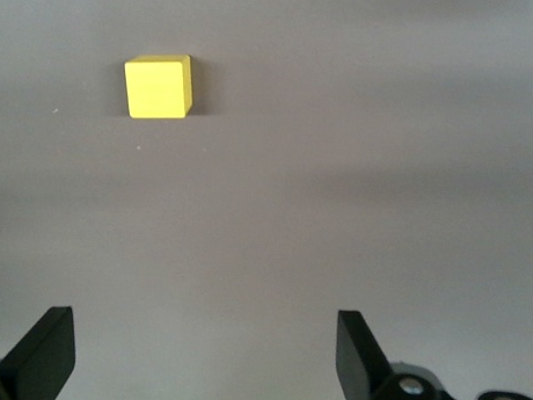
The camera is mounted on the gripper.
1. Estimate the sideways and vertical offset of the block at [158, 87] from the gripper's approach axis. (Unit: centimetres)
Go 5.7 cm left and 9.4 cm up.
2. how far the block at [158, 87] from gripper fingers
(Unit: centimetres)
The gap is 26.3 cm.
